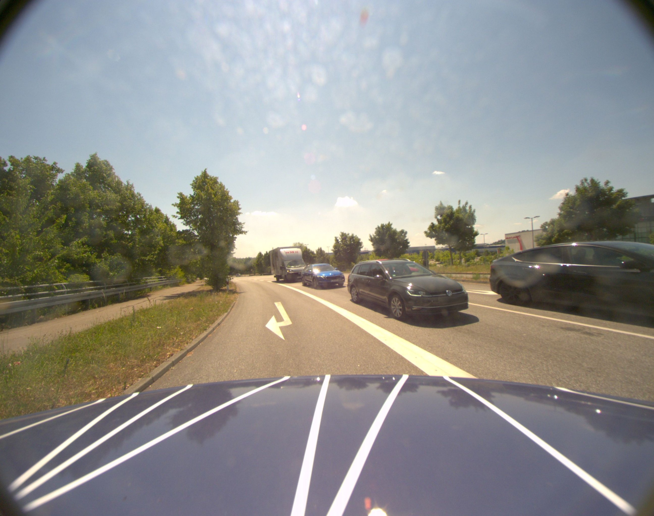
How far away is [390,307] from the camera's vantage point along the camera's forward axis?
19.2 feet

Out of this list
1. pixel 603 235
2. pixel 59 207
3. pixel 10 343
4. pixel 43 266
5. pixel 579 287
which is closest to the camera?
pixel 579 287

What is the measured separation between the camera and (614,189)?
21.1m

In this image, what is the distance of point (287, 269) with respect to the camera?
787 inches

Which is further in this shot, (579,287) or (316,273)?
(316,273)

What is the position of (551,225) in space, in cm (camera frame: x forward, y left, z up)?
(2987, -2905, 454)

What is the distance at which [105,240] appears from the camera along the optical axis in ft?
39.0

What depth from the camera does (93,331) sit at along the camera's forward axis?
5.51 meters

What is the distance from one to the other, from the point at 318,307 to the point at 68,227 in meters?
11.5

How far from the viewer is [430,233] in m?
28.6

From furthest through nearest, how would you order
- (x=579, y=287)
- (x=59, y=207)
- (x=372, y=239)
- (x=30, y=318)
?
(x=372, y=239) → (x=59, y=207) → (x=30, y=318) → (x=579, y=287)

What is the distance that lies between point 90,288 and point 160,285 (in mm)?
8813

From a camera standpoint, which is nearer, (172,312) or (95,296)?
(172,312)

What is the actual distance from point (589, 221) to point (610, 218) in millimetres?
1680

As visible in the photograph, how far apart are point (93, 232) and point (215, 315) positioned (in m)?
9.71

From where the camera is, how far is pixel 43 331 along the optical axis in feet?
21.5

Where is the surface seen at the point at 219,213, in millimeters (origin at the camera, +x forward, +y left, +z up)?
(15054, 7135, 3094)

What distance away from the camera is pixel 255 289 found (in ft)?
57.6

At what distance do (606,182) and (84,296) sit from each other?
38.0 meters

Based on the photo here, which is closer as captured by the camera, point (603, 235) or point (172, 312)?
point (172, 312)

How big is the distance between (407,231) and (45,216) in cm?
4141

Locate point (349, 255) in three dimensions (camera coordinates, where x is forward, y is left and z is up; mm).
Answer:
(49625, -4579, 1024)

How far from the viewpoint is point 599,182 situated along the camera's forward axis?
820 inches
